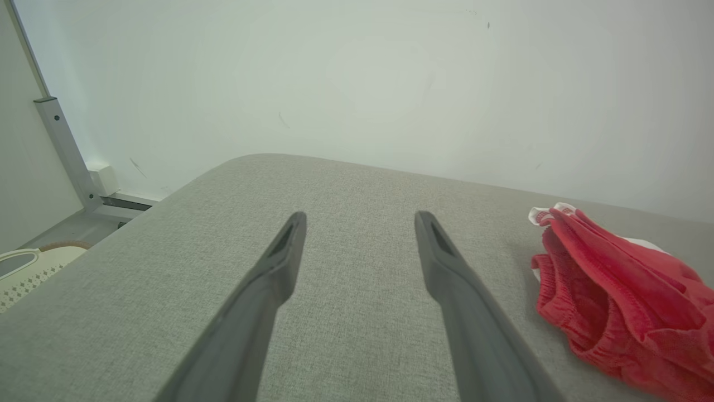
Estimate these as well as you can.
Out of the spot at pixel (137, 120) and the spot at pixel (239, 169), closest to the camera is the spot at pixel (239, 169).
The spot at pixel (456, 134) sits 57.7 centimetres from the camera.
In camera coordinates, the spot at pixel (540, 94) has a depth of 51.3 centimetres.
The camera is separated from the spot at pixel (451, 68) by 52.0 centimetres.
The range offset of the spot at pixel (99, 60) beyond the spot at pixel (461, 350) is 57.1 centimetres.
